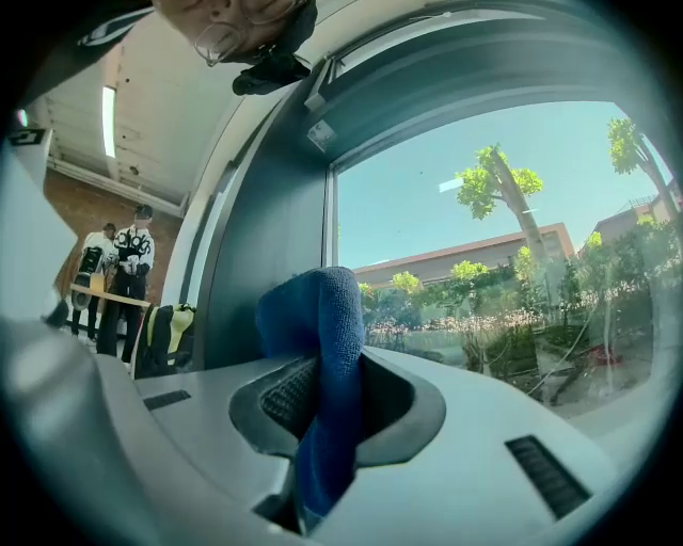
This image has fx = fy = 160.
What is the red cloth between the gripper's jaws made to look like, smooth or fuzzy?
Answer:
The cloth is blue, not red, and looks fuzzy.
I'd like to know the distance between the spot at (215,301) and the cloth near (327,364). Measure in centimetres.
Answer:
8.7cm
Camera distance of the cloth near (327,364) (centimetres)?
Answer:
8.5cm
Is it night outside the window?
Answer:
No, it's daytime.
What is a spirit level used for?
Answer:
It is used to check whether a surface is perfectly horizontal or vertical.
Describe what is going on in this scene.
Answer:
A gripper with dark jaws is holding a piece of fabric beside a large window. Outside there are trees, bushes and a low building under a clear sky. On the left, two people stand inside a room with a brick wall, and part of a person's face with glasses shows at the top.
In this image, is the spot at (435,286) over 30cm away from the camera? Reply YES or NO.
Answer:
NO
